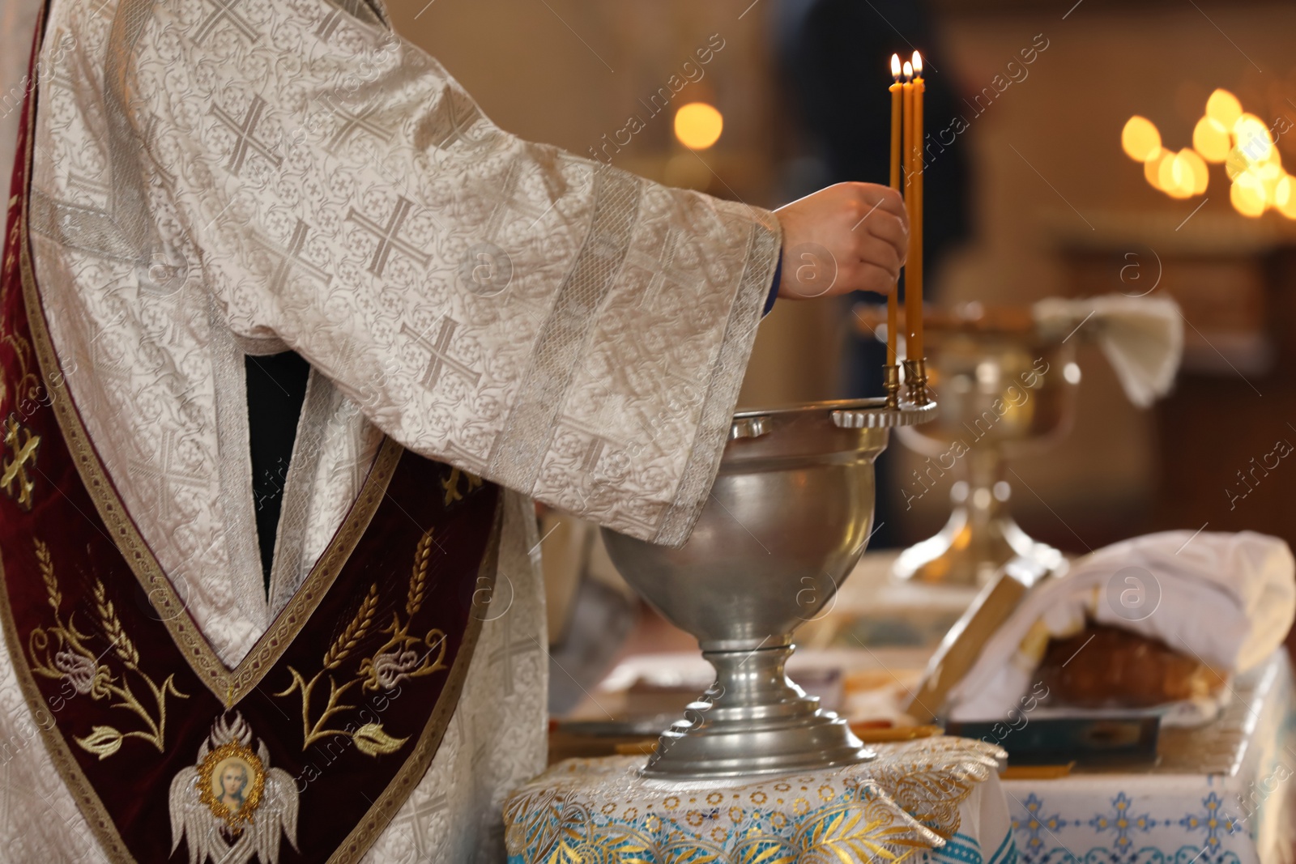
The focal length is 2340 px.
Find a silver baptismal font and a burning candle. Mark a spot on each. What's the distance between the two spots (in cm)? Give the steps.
Silver baptismal font: at (766, 583), depth ≈ 137.9 cm
Burning candle: at (915, 216), depth ≈ 139.4 cm
Difference across the image ≈ 23.6 cm
Depth difference = 139.4 - 137.9 = 1.5 cm
Straight-line distance = √(difference across the image² + depth difference²) = √(23.6² + 1.5²) = 23.6 cm
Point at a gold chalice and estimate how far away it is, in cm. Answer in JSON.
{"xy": [982, 433], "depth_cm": 241.6}
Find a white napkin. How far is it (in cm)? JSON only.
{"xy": [1125, 337], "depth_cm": 243.0}
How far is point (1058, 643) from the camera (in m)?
1.761
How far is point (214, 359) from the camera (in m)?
1.391
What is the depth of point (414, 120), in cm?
134.2
